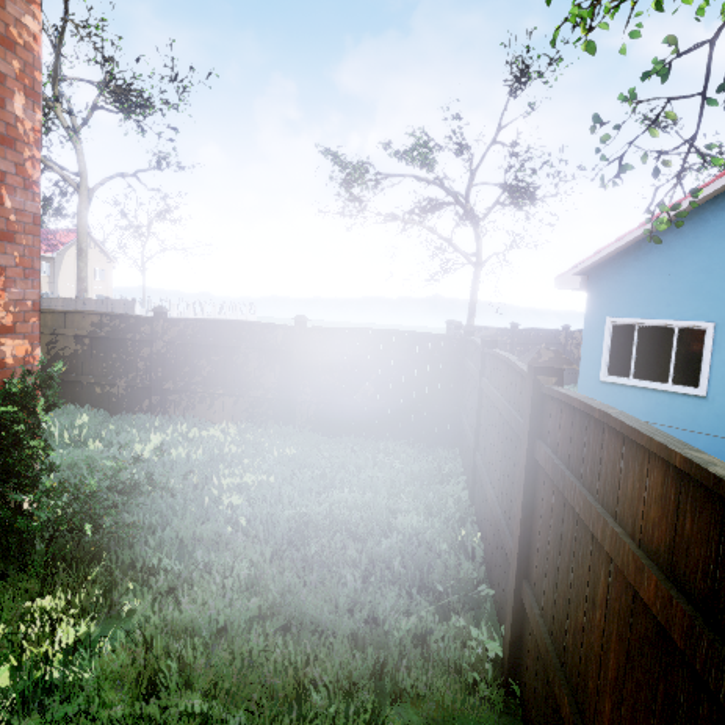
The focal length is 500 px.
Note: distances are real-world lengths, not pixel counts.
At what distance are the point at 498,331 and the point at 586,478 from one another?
15.6m

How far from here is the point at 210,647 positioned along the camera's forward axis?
12.4 ft

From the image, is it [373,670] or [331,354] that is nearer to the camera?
[373,670]

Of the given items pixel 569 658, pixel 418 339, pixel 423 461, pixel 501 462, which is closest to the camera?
pixel 569 658

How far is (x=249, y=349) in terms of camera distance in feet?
34.2

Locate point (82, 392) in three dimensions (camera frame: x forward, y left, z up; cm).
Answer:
(1099, 632, -66)

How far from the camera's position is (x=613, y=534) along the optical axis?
2131 millimetres

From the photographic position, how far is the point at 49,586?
4417mm

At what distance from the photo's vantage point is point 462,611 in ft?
15.0

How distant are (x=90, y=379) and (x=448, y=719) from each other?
33.3 ft

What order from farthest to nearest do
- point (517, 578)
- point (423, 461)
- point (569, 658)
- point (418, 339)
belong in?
point (418, 339)
point (423, 461)
point (517, 578)
point (569, 658)

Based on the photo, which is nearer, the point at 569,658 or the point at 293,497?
the point at 569,658

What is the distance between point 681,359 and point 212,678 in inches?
399

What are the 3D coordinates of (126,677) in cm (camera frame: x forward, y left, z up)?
(354, 169, -223)

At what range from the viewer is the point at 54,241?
169 feet

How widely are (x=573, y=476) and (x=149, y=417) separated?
955 cm

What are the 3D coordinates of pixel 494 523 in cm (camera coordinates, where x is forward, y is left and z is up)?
(528, -134, -165)

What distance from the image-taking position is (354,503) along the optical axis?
22.8ft

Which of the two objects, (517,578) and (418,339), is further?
(418,339)

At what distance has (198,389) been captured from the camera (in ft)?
34.8

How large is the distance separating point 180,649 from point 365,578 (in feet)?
5.90

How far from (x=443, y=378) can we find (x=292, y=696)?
708 cm

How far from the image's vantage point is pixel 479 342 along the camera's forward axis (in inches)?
299
